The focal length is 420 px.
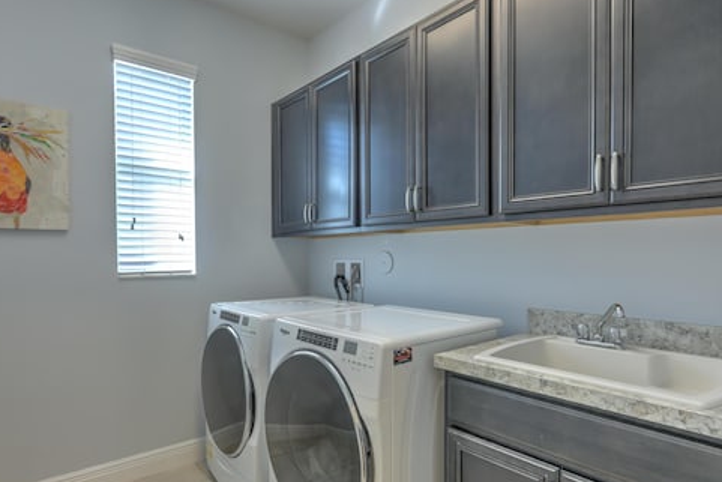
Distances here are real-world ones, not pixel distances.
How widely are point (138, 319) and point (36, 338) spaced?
0.46 meters

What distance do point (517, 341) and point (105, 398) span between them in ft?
6.72

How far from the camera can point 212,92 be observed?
2547 mm

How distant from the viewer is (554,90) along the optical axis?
55.6 inches

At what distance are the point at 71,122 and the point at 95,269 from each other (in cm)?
74

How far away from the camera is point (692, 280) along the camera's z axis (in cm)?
142

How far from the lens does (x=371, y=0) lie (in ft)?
8.44

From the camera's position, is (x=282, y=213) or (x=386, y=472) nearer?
(x=386, y=472)

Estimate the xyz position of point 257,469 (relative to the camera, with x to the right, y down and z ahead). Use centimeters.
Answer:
(-46, 102, 181)

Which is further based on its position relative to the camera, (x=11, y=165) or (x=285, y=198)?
(x=285, y=198)

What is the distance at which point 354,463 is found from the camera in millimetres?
1331

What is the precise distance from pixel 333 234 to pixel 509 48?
4.26 ft

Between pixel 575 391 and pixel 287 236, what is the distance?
1990 mm

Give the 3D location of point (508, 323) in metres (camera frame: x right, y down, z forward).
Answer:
(0.64, 0.37, 1.88)

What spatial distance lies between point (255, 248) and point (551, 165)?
1861 millimetres

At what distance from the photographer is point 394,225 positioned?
195 cm

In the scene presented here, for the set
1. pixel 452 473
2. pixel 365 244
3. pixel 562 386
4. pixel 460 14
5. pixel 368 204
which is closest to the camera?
pixel 562 386

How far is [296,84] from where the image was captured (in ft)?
9.74

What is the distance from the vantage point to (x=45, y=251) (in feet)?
6.42

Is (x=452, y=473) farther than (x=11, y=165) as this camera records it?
No

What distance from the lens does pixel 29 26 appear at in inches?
76.8

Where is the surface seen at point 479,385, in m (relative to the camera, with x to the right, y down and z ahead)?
(0.37, 0.45, 1.32)

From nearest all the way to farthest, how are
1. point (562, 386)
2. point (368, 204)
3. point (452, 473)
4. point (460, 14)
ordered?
point (562, 386) < point (452, 473) < point (460, 14) < point (368, 204)
